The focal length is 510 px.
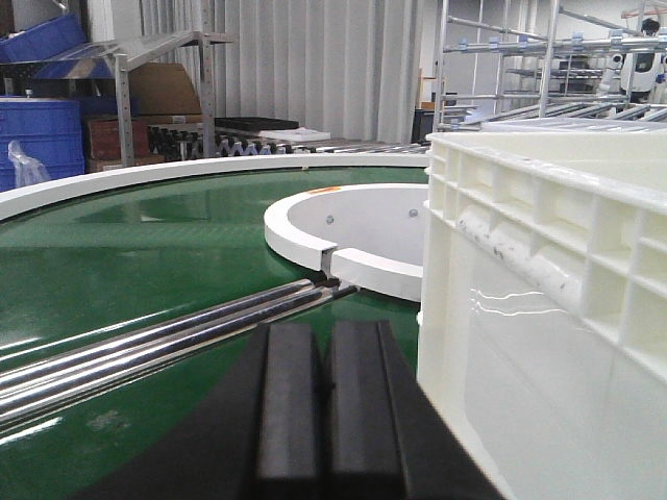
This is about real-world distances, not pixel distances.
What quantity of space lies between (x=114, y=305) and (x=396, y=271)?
1.126 ft

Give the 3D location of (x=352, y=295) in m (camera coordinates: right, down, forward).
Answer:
(0.040, 0.089, 0.669)

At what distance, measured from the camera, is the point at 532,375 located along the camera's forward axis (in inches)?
10.70

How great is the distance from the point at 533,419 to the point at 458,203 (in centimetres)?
13.6

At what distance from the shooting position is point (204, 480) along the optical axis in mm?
69

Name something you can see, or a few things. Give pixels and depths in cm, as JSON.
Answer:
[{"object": "box wall", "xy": [541, 313], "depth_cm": 25.8}]

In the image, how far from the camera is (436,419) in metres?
0.08

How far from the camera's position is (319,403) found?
90 mm

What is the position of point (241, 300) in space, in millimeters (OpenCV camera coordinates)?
(-101, 92, 644)

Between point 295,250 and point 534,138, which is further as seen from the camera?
point 295,250

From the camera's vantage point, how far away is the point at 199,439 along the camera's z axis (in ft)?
0.26

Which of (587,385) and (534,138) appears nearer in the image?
(587,385)

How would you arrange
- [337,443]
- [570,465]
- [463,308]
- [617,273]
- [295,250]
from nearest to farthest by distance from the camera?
[337,443] → [617,273] → [570,465] → [463,308] → [295,250]

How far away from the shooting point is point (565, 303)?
22.6 cm

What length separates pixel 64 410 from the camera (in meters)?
0.43

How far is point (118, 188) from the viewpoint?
1.26 metres

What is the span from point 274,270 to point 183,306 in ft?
0.51
